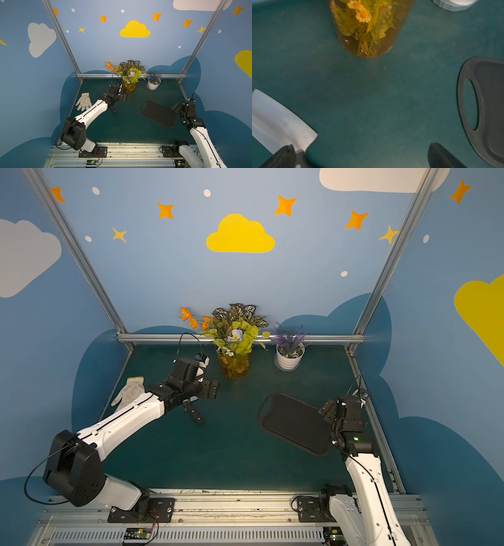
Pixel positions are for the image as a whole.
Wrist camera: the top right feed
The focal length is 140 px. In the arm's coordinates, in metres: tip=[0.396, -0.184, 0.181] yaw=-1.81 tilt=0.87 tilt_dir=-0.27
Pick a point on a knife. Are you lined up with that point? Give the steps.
Knife: pixel (276, 122)
Going straight down, the gripper lands at: (359, 135)
Offset right in the image ≈ -0.150 m
Offset up in the image ≈ 0.021 m
Image right, in the arm's axes = (cos(yaw), sin(yaw)) = (cos(-1.81), sin(-1.81)) = (-0.237, -0.972)
Image up, in the arm's axes = (-sin(yaw), cos(yaw)) = (0.972, -0.237)
Move = offset right × image right + offset up × image up = -0.150 × (-0.237, -0.972) + 0.021 × (0.972, -0.237) = (0.056, 0.141) m
Target = tip + move = (0.396, -0.184) + (0.056, 0.141) = (0.452, -0.043) m
Distance to move = √(0.056² + 0.141²) = 0.152 m
Lined up (within 0.02 m)? 0.152 ≥ 0.02, so no
